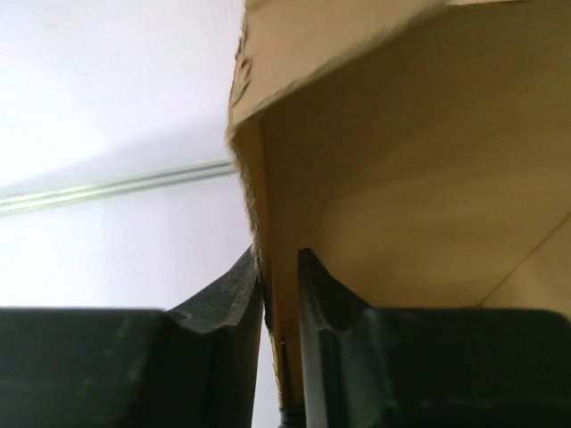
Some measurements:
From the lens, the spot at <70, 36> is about 451 mm away.
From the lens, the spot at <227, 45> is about 528 mm away.
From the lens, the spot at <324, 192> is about 195 mm away.
